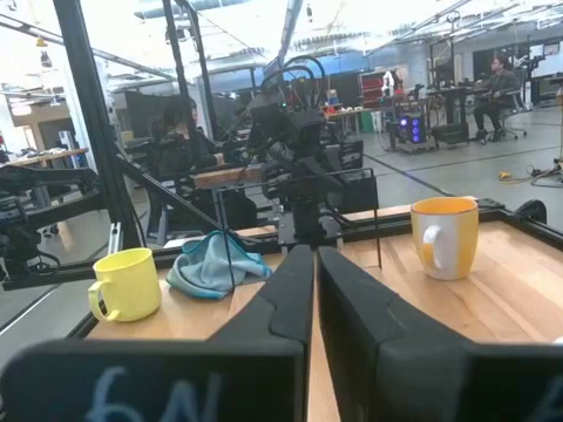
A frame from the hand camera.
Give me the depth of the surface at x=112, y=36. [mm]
Approximately 4068 mm.

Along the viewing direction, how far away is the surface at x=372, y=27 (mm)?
Approximately 4641 mm.

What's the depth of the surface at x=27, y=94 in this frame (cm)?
Approximately 397.7 cm.

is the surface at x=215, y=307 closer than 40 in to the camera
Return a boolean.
True

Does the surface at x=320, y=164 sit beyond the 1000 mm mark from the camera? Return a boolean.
False

